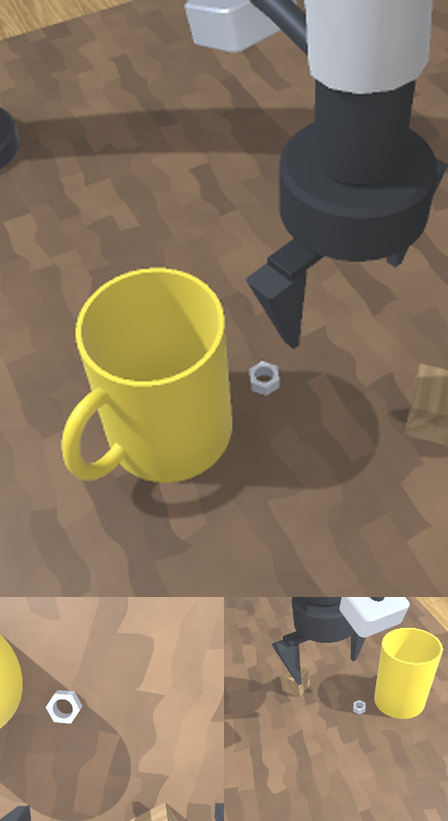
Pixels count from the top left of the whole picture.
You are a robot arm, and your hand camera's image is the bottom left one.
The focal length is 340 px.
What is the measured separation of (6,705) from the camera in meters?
0.21

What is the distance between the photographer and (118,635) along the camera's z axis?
0.708ft

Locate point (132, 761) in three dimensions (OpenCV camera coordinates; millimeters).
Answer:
(15, 37, 240)

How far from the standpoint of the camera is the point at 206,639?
0.695 ft

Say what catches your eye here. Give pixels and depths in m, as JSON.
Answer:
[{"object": "nut", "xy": [58, 713], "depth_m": 0.229}]

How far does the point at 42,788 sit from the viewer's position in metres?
0.25

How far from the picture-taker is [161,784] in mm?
244

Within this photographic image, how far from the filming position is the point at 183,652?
215 millimetres

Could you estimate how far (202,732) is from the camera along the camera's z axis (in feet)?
0.75

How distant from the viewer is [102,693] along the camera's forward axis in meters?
0.23

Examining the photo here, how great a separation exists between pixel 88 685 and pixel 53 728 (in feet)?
0.13

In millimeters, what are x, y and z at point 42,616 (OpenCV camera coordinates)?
(-44, -58, 216)
